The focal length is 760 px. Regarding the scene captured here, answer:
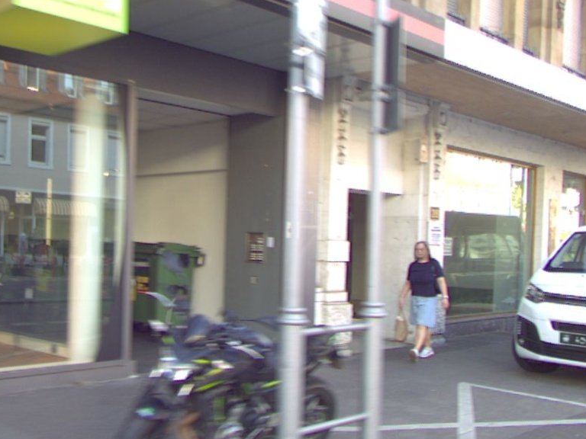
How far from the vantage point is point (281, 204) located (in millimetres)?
9652

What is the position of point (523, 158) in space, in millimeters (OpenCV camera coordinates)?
(4262, -1116, 16125)

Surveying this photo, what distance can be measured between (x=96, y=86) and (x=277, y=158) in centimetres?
281

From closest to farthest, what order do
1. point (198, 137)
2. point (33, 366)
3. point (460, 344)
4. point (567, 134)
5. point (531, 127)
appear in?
point (33, 366)
point (198, 137)
point (460, 344)
point (531, 127)
point (567, 134)

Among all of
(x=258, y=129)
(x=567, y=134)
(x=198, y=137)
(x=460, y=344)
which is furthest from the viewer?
(x=567, y=134)

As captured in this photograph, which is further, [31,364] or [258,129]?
[258,129]

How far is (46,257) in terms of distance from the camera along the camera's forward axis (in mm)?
10353

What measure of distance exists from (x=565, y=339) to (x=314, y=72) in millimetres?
6364

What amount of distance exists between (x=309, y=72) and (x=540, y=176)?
13.3m

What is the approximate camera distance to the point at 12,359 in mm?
7718

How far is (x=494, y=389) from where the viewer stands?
8.55 m

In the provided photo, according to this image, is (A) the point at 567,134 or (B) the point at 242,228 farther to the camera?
(A) the point at 567,134

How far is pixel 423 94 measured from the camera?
1209cm

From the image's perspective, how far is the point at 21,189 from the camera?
1354 centimetres

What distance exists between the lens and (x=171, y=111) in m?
10.2

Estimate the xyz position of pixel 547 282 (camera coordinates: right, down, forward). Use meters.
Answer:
(2.92, 0.74, 10.00)

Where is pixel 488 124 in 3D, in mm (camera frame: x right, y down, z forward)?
(3238, -1571, 14410)

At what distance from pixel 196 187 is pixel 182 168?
38 cm

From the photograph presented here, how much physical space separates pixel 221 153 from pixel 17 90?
314 cm

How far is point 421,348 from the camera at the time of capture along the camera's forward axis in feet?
34.5

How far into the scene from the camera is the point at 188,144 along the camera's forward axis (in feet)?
36.2

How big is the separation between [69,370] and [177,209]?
461 cm

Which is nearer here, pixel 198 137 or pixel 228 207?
pixel 228 207
